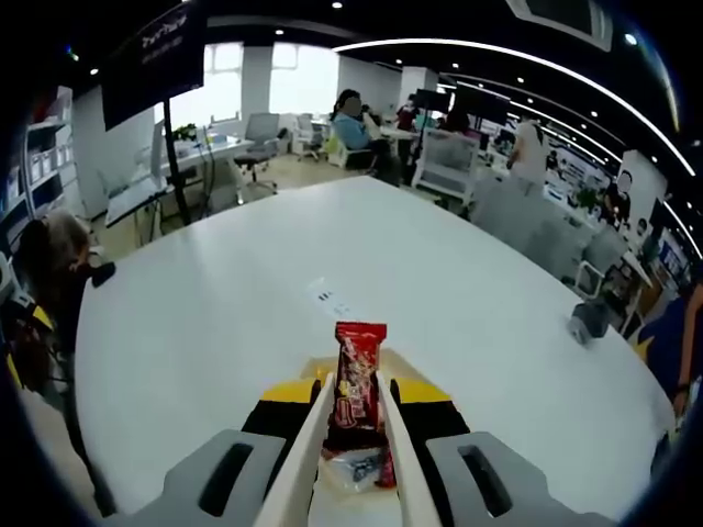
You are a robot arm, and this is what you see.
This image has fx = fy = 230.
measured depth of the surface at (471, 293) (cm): 46.3
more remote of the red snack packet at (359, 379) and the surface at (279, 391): red snack packet at (359, 379)
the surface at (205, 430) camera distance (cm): 20.4
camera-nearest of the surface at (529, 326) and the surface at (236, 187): surface at (529, 326)
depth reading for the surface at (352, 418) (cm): 10.8
